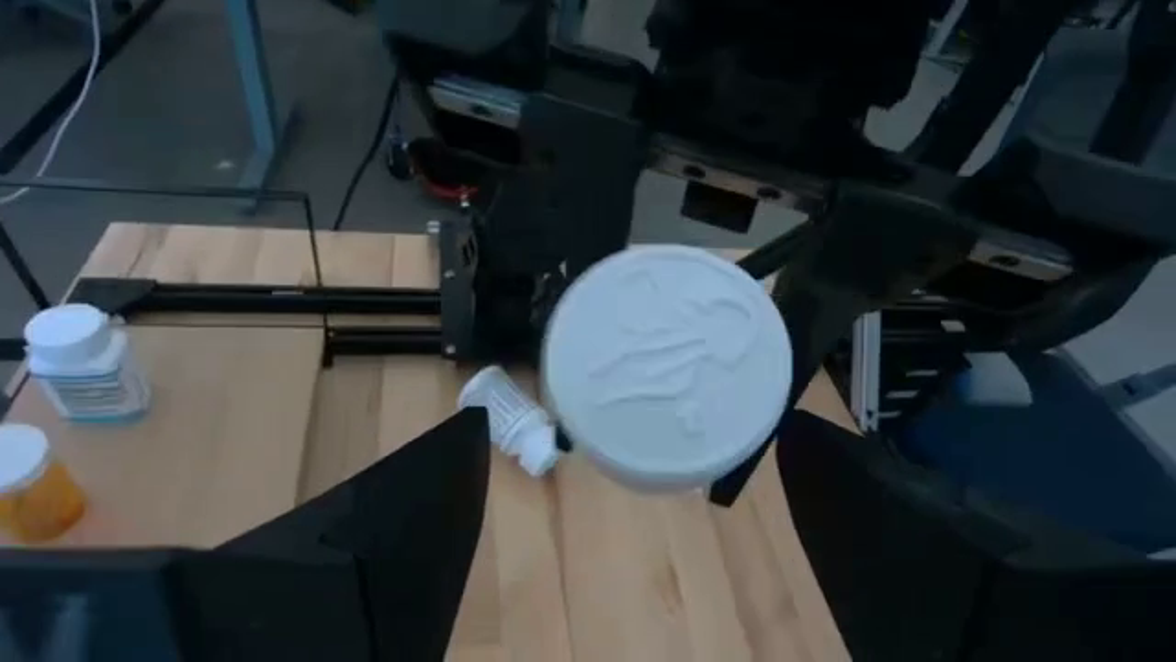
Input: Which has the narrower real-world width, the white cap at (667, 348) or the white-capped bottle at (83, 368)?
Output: white cap
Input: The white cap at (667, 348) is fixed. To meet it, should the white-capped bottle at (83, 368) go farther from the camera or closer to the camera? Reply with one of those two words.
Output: closer
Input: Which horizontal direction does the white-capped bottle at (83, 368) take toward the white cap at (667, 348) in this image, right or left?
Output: right
